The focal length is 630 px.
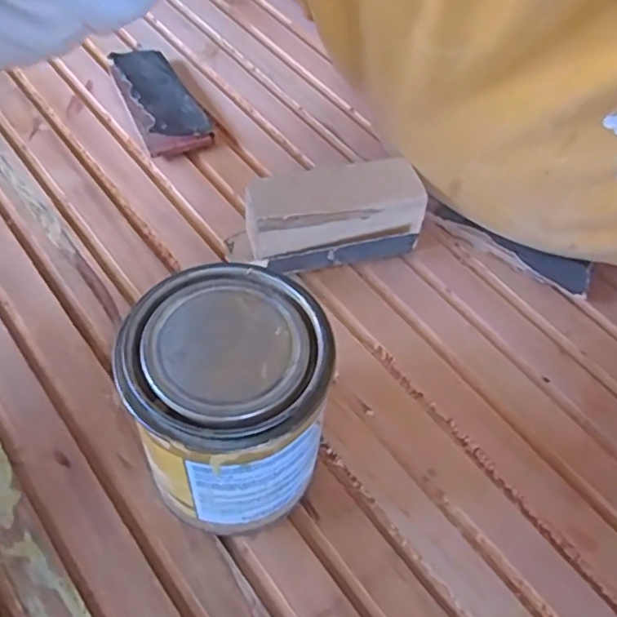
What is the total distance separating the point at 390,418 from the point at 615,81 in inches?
7.70

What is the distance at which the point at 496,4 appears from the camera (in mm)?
234

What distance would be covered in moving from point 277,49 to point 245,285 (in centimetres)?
35.6

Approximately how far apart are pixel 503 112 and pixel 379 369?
15.3 cm

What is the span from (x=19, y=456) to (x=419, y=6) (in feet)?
0.94

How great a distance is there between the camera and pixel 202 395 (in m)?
0.23

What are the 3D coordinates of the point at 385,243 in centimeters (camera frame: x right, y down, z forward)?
(4.8, -4.1, 39.2)

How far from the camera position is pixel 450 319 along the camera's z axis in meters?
0.39

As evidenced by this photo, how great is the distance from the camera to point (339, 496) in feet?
1.05

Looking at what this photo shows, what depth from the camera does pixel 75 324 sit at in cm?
36.8

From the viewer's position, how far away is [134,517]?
0.31 metres

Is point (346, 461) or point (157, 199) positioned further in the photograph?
point (157, 199)

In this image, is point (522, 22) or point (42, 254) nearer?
point (522, 22)

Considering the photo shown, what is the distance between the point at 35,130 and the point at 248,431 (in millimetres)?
347

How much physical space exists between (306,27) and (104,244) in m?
0.30

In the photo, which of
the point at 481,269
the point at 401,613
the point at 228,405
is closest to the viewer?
the point at 228,405

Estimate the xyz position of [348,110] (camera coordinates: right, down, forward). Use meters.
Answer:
(0.032, -0.158, 0.501)

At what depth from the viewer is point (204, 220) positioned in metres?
0.42

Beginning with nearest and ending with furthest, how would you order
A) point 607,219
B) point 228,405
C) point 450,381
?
point 228,405 < point 607,219 < point 450,381

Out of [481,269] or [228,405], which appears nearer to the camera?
[228,405]

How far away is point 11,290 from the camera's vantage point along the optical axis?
381 mm

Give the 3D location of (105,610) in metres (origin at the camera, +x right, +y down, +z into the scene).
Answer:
(-0.092, 0.136, 0.284)

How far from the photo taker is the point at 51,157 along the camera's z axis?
449mm
